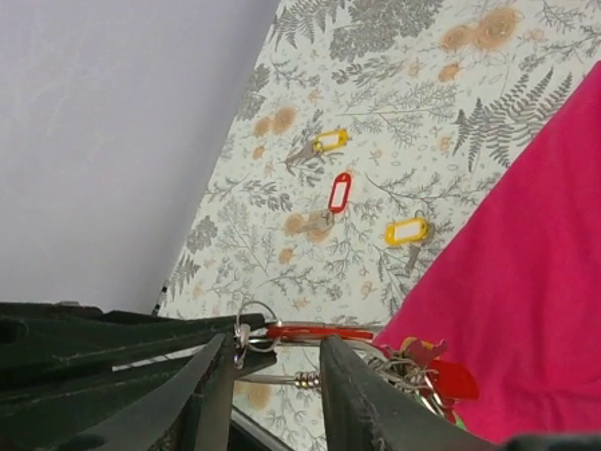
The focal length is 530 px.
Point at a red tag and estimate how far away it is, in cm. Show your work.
Pixel: (343, 182)
Edge pixels: (336, 211), (344, 172)
Size in the image = √((344 − 336)² + (211 − 172)²) = 40 px
Actual size ≈ 4.7 cm
Depth = focal length × actual size / size in the image = 530 × 4.7 / 40 = 62.3 cm
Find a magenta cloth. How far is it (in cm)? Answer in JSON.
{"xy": [565, 295], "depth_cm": 38.7}
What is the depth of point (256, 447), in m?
0.57
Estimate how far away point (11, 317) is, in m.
0.16
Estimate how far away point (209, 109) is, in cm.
82.2
